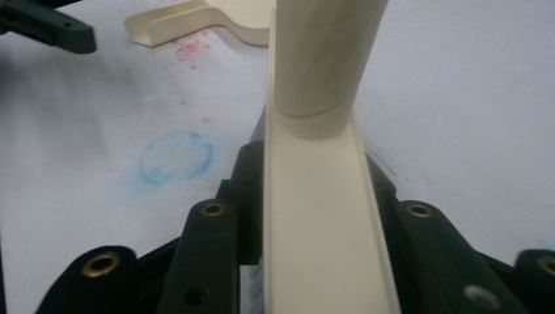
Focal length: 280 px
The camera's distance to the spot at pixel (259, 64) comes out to 24 centimeters.
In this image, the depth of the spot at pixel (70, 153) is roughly 20 centimeters.
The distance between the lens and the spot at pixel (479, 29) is 26 centimeters.
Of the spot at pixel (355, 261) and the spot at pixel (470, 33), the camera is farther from the spot at pixel (470, 33).
